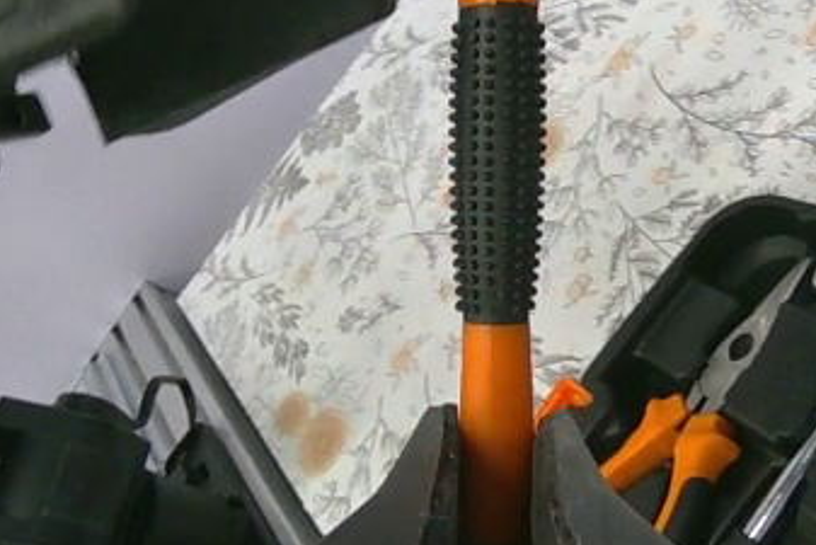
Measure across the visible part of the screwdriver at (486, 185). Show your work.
Real size ≈ 1.2 cm
Endpoints: (451, 185), (541, 185)
Size in pixels = 541 - 451 = 90 px
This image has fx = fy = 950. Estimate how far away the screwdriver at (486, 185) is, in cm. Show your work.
Depth = focal length * real size / size in pixels = 950 * 1.2 / 90 = 12.7 cm
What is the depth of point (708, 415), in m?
0.355
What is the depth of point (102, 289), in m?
0.749
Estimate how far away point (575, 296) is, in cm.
46.1
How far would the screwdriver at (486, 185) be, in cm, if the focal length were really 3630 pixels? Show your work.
Depth = focal length * real size / size in pixels = 3630 * 1.2 / 90 = 48.4 cm
